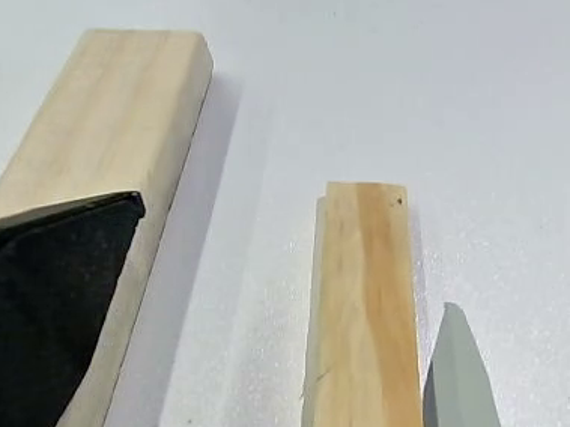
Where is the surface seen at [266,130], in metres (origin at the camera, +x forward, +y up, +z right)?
(0.169, 0.031, -0.006)

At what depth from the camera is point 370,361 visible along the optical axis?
4.12 inches

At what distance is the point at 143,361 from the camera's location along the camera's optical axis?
132mm

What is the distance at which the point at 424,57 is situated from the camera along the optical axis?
0.19 metres

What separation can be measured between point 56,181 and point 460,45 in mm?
165

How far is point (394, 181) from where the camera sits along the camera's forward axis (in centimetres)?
15.8

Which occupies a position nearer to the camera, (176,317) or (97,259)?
(97,259)

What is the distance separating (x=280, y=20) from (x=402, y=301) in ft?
0.46

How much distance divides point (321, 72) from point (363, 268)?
9.8cm

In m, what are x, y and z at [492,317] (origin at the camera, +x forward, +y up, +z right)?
(0.134, -0.032, 0.063)

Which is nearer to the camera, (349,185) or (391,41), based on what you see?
(349,185)

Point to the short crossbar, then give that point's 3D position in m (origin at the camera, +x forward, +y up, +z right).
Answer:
(358,367), at (0.104, -0.035, 0.017)

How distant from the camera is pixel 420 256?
0.473 ft

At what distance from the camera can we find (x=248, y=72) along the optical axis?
0.598 feet

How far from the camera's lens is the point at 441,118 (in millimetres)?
173

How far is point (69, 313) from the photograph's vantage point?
0.08m

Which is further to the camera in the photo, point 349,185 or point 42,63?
point 42,63

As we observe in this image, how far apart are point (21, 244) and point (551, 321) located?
13.6 centimetres
